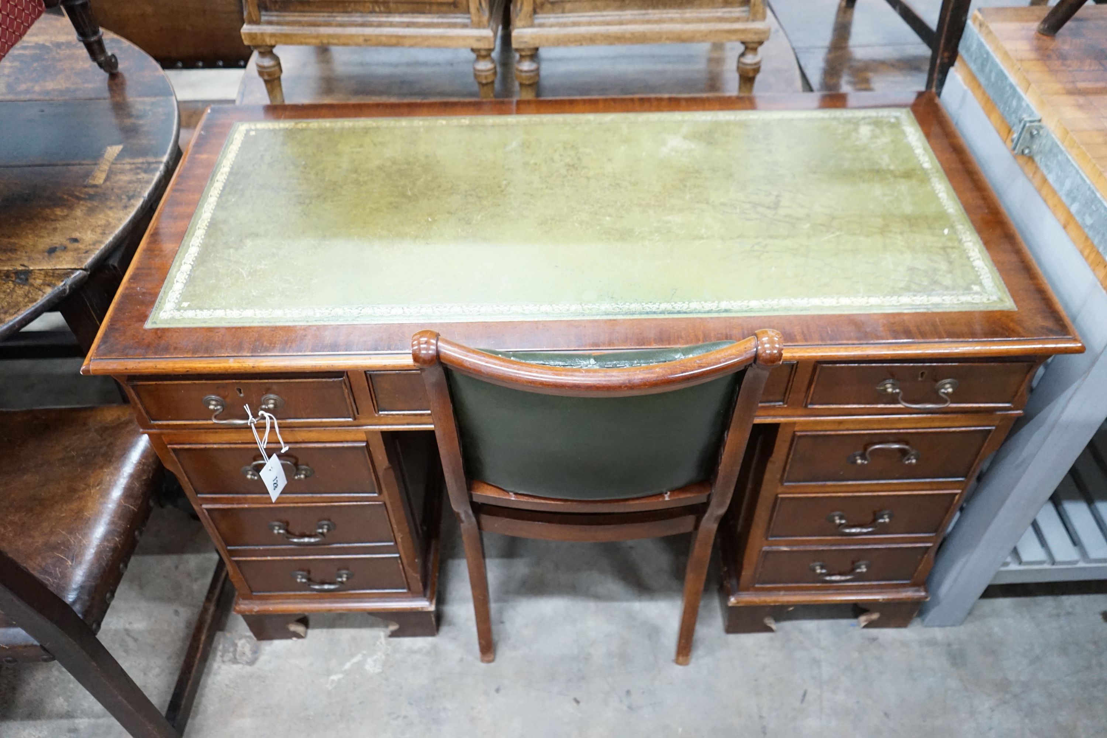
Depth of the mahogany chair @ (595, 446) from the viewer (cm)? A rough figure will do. It's roughly 125 cm from the lens.
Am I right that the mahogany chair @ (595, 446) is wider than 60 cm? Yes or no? No.
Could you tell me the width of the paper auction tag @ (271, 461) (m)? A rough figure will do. Probably around 0.04 m.
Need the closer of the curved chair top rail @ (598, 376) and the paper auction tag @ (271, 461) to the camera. I'd say the curved chair top rail.
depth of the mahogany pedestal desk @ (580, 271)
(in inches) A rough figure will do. That's 53 in.
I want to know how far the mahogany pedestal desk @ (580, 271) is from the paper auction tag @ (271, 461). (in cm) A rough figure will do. That's roughly 48 cm.
